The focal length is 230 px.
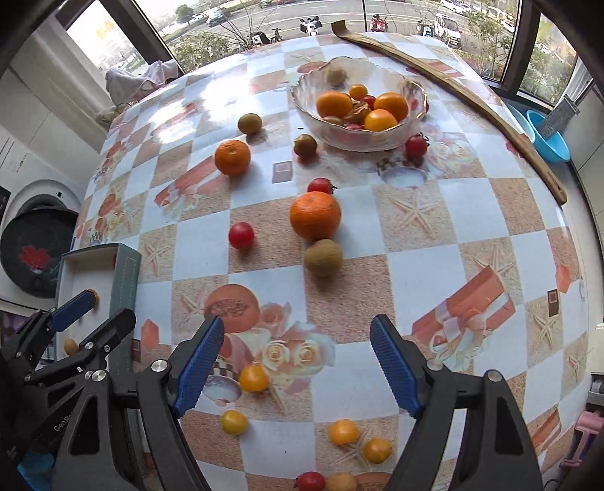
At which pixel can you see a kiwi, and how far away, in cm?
(323, 257), 15.7 cm

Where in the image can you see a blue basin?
(550,142)

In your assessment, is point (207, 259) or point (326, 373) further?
point (207, 259)

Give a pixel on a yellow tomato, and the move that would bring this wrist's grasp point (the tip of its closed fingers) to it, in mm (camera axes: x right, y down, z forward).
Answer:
[254, 377], offset (-32, 50, 22)

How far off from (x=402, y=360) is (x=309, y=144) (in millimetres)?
191

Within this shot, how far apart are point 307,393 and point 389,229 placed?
0.144 metres

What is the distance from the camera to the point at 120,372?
17.0 cm

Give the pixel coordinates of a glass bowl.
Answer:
[359,138]

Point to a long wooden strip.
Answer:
(453, 83)

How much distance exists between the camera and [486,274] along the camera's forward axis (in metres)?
0.145

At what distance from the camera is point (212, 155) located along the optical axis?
0.243m

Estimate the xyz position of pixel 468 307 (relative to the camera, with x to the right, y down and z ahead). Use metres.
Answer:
(0.136, 0.039, 0.143)

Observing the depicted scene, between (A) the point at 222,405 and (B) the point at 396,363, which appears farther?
(A) the point at 222,405

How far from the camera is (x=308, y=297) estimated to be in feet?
0.574

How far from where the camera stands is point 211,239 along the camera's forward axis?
20.9 cm

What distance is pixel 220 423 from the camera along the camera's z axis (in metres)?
0.159

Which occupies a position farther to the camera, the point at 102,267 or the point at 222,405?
the point at 102,267

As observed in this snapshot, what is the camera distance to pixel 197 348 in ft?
0.269

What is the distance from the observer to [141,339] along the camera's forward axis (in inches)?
7.78

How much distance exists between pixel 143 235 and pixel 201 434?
229mm

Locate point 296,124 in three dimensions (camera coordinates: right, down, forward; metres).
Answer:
(0.000, -0.149, 0.229)

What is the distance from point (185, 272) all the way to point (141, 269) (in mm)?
71
